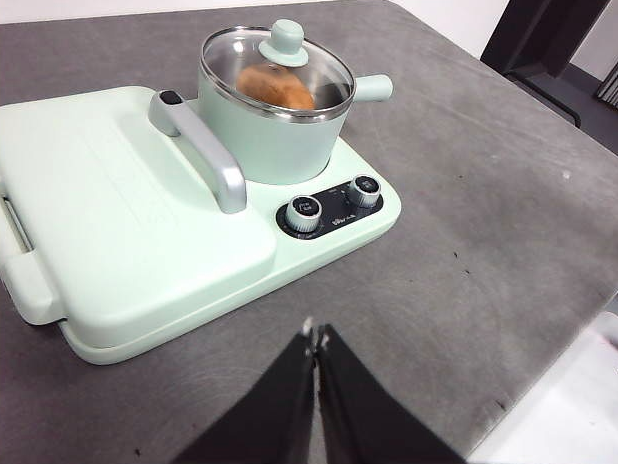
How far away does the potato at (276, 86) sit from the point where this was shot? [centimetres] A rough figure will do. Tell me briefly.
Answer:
In camera coordinates, the potato at (276, 86) has a depth of 45 cm.
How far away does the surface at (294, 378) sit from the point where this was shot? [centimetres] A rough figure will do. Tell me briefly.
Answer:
In camera coordinates, the surface at (294, 378) has a depth of 9 cm.
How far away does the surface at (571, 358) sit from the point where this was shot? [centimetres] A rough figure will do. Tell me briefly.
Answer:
In camera coordinates, the surface at (571, 358) has a depth of 49 cm.
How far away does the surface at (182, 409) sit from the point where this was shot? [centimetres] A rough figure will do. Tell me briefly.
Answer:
In camera coordinates, the surface at (182, 409) has a depth of 36 cm.
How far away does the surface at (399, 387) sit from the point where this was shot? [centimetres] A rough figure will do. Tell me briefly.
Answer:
In camera coordinates, the surface at (399, 387) has a depth of 42 cm.
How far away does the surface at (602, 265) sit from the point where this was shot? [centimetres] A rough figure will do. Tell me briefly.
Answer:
In camera coordinates, the surface at (602, 265) has a depth of 61 cm.
